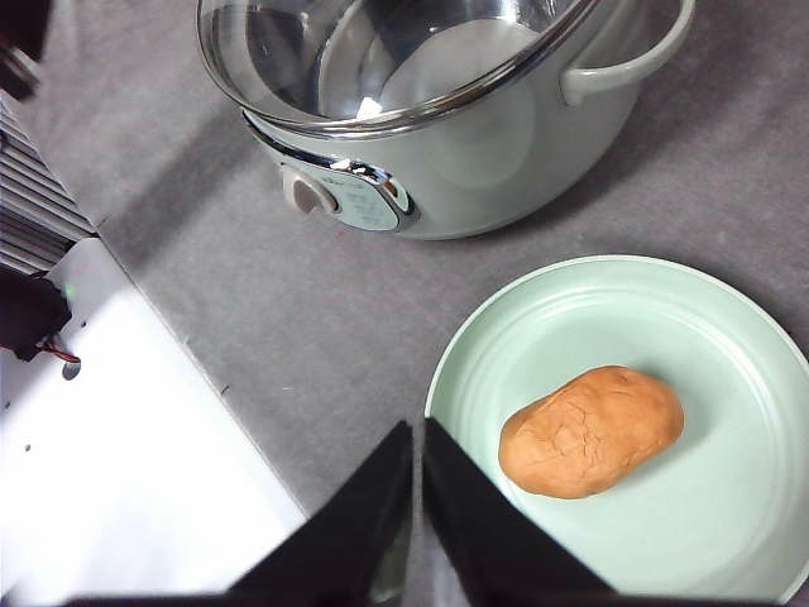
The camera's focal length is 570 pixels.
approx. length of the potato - 3.5 in.
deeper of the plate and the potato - The plate.
